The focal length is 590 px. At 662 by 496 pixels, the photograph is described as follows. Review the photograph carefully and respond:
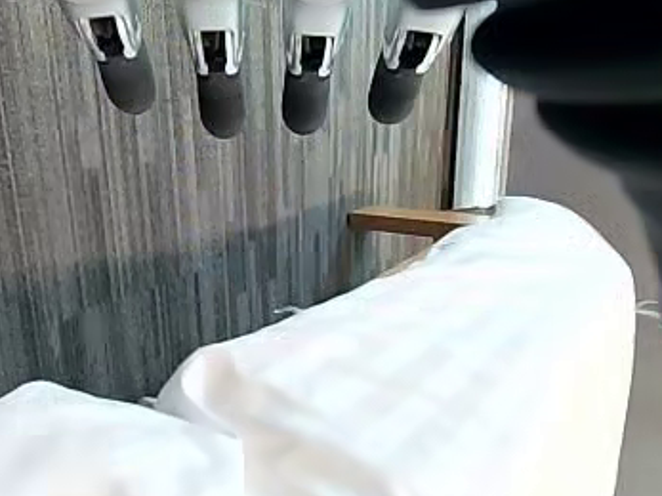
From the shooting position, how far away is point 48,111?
0.752 meters

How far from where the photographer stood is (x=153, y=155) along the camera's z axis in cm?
91.1

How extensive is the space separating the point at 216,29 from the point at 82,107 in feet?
2.377

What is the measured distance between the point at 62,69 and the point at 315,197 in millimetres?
654

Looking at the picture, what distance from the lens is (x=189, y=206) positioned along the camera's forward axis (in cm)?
98.9

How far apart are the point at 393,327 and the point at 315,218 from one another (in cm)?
77.9

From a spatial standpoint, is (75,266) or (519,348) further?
(75,266)

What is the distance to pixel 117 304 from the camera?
881 mm

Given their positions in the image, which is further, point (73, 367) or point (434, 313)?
point (73, 367)

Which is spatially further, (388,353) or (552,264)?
(552,264)

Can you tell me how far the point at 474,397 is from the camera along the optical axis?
48.9 centimetres

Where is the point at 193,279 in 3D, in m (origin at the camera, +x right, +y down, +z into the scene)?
(-0.237, 0.054, 1.013)

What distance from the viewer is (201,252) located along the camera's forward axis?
102.5cm

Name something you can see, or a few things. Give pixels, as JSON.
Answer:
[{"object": "striped duvet", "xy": [409, 413]}]

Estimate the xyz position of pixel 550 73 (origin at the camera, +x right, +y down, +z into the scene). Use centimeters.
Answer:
(2.7, -2.2, 7.7)

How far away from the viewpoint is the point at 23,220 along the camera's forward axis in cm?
74.2

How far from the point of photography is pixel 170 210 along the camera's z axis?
3.122 ft

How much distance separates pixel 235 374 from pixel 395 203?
1.298 meters
